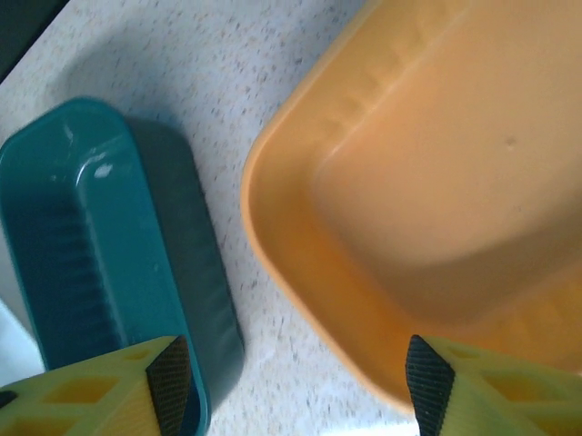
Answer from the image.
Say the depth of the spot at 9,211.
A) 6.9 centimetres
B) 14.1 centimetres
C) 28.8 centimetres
C
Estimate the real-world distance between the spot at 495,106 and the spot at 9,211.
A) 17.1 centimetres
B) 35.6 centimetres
B
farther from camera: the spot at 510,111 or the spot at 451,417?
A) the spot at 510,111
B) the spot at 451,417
A
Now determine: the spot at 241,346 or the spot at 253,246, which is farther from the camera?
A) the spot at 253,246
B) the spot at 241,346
B
